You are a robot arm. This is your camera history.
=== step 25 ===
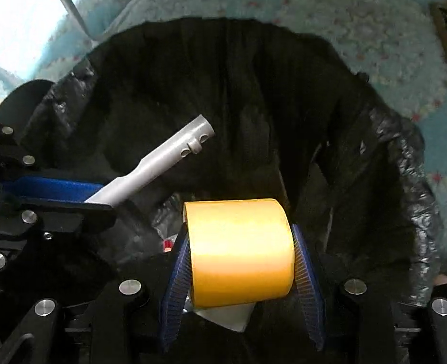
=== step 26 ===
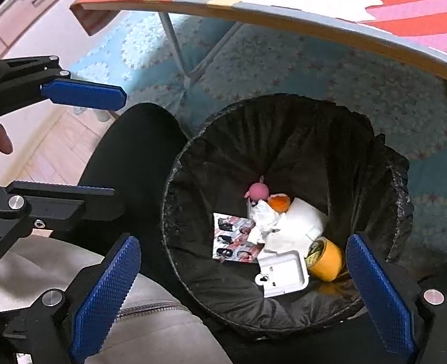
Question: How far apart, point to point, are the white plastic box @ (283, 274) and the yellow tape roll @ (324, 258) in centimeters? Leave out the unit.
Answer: 5.8

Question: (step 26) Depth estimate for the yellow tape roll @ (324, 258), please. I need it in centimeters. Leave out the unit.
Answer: 32.7

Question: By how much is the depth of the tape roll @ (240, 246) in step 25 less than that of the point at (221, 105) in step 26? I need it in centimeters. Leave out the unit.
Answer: 41.7

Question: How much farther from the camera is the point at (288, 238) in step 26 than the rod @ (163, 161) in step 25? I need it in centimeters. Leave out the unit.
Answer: 22.2

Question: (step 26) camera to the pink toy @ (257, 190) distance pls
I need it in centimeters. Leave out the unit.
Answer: 41.7

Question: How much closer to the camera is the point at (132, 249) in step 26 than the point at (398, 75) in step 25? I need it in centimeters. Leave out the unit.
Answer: 14.8

